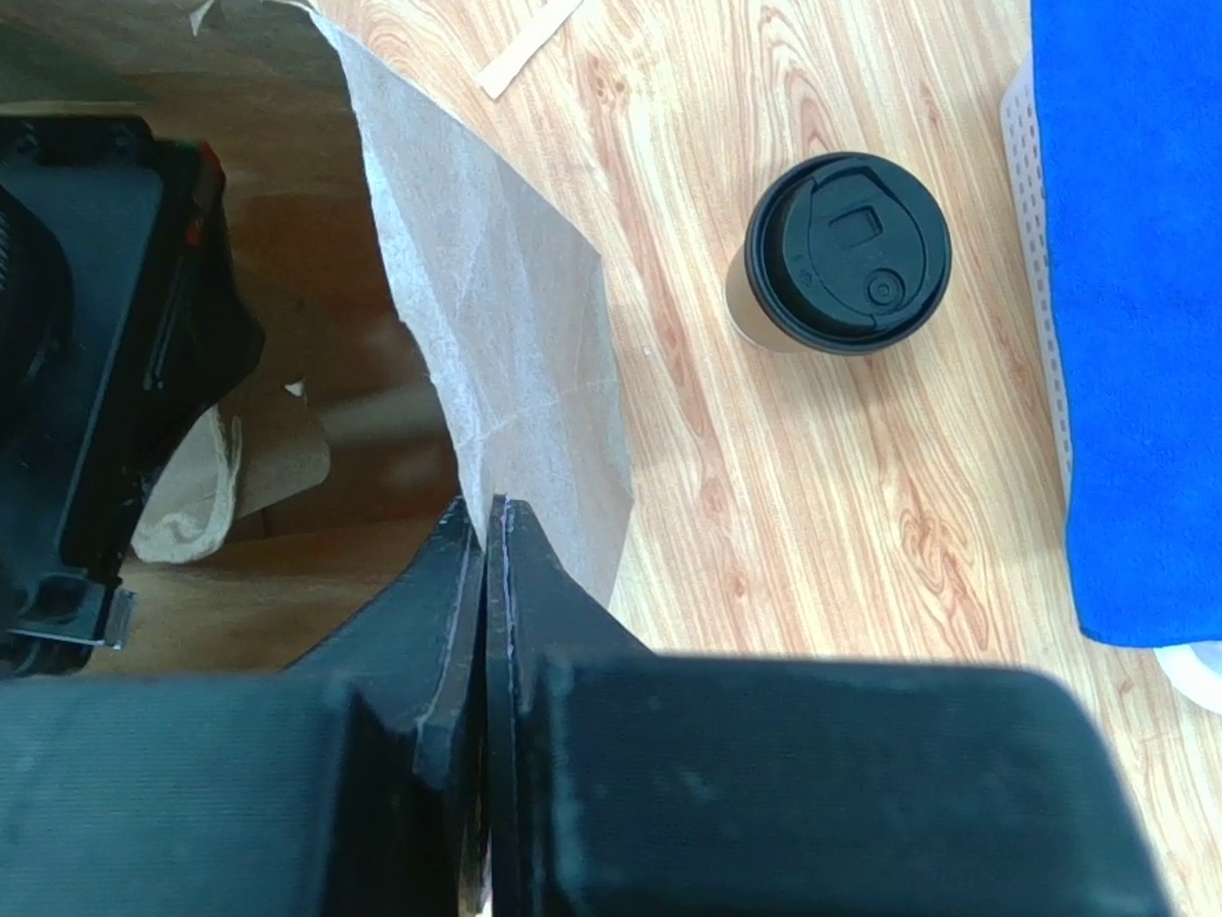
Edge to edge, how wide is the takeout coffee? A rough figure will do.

3 in

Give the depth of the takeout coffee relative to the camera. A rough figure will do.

15 in

